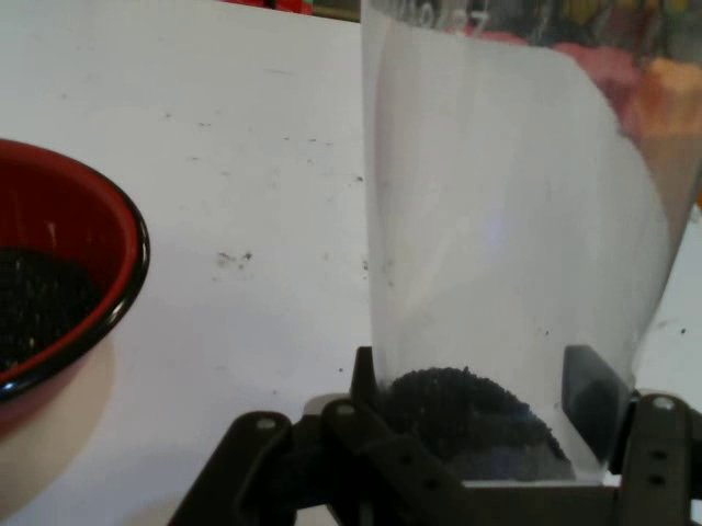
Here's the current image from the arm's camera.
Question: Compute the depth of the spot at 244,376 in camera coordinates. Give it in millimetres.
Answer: It's roughly 271 millimetres from the lens.

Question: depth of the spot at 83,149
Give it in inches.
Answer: Depth: 15.8 inches.

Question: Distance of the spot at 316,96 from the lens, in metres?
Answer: The spot at 316,96 sits about 0.521 metres away.

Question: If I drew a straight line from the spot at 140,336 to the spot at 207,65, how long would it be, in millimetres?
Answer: 325 millimetres

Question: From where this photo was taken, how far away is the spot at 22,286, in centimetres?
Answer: It's about 23.5 centimetres away.

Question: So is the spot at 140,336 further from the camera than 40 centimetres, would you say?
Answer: no

